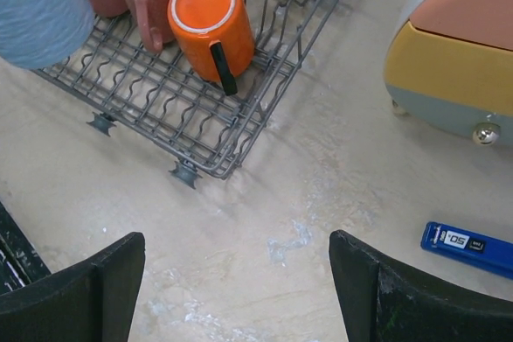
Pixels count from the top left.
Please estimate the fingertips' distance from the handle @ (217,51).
About 10.7 in
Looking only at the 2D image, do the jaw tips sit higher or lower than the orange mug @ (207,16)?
Lower
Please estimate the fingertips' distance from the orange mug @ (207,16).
About 11.6 in
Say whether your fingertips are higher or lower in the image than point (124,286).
Higher
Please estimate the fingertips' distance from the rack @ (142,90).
About 14.9 in
